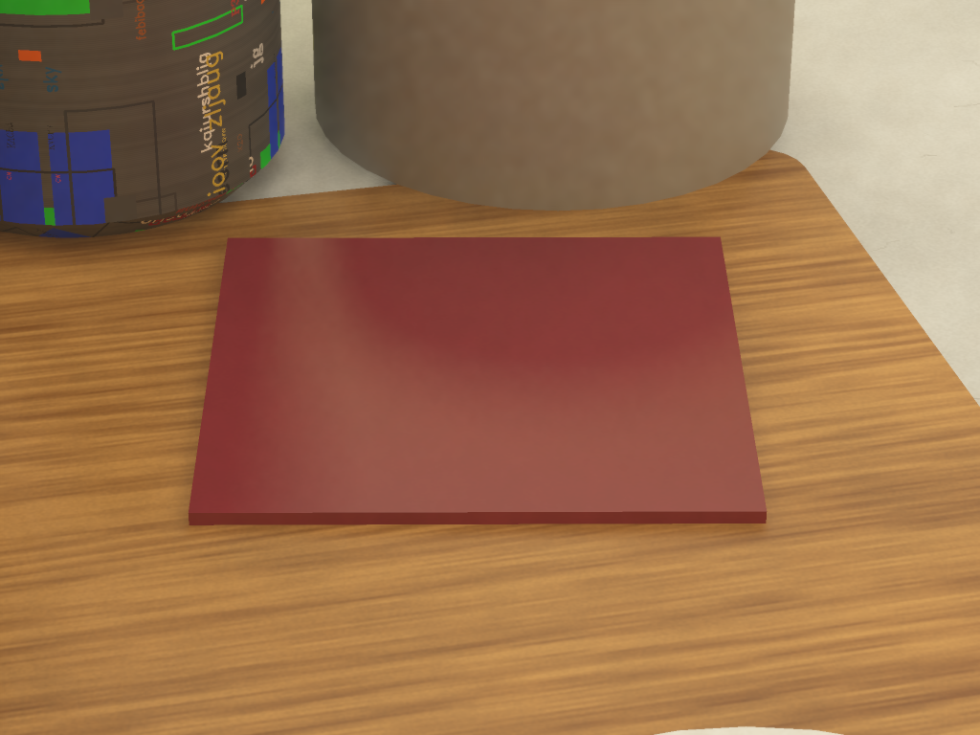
the tile at (476, 385) depth estimate: 504mm
point (925, 252) depth estimate: 553mm
point (421, 678) depth estimate: 435mm
